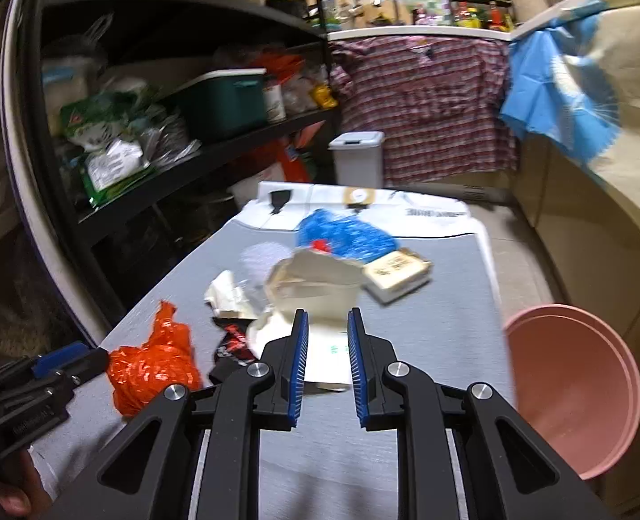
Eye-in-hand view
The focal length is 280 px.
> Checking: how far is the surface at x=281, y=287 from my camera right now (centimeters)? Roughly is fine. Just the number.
26
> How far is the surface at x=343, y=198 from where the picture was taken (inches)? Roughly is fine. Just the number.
20
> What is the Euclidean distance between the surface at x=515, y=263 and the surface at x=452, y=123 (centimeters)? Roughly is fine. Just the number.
63
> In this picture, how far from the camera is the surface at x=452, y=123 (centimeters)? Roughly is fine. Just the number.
95
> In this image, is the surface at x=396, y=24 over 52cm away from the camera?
yes
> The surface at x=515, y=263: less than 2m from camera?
yes
